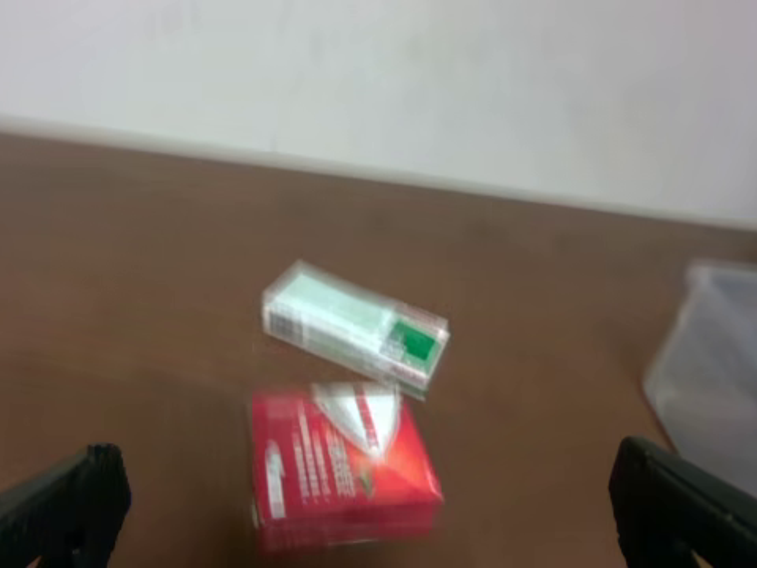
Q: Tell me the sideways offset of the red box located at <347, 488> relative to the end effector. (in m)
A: left by 0.004 meters
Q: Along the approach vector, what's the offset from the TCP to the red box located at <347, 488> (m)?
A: 0.097 meters
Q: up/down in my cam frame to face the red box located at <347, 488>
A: down
